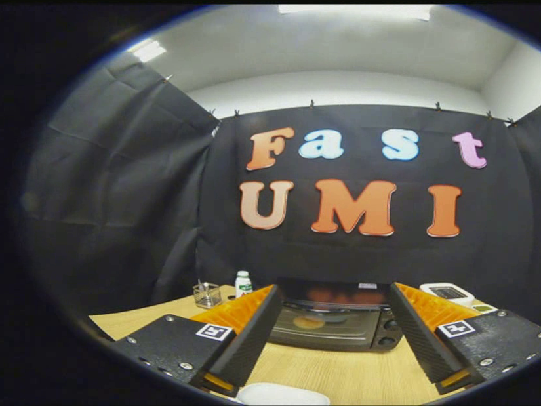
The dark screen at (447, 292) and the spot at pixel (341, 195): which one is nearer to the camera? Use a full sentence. Out of the dark screen at (447, 292) and the spot at pixel (341, 195), closest to the camera is the dark screen at (447, 292).
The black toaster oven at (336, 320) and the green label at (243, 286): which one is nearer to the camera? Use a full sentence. Out of the black toaster oven at (336, 320) and the green label at (243, 286), closest to the camera is the black toaster oven.
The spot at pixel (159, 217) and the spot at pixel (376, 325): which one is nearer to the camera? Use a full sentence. Out of the spot at pixel (159, 217) and the spot at pixel (376, 325), closest to the camera is the spot at pixel (376, 325).
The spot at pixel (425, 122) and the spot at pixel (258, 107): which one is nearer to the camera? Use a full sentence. Out of the spot at pixel (425, 122) and the spot at pixel (258, 107), closest to the camera is the spot at pixel (425, 122).
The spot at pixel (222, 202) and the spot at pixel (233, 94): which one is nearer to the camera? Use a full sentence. Out of the spot at pixel (222, 202) and the spot at pixel (233, 94), closest to the camera is the spot at pixel (222, 202).
